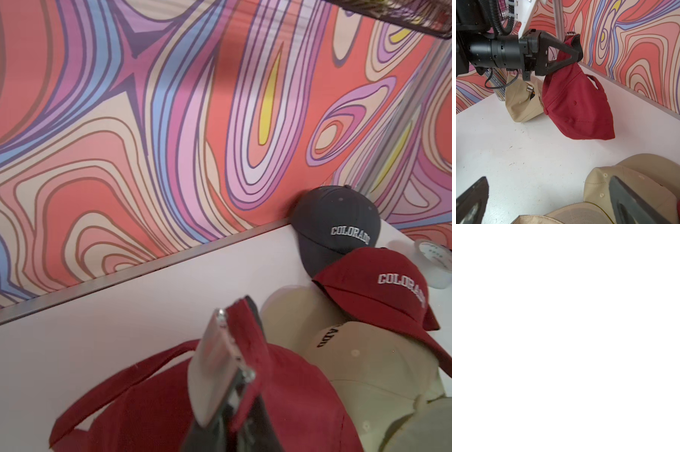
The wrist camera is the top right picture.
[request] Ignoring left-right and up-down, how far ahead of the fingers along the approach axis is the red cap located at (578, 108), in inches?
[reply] The red cap located at (578, 108) is 6.6in ahead.
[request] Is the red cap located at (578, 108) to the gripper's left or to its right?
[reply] Right, that's it.
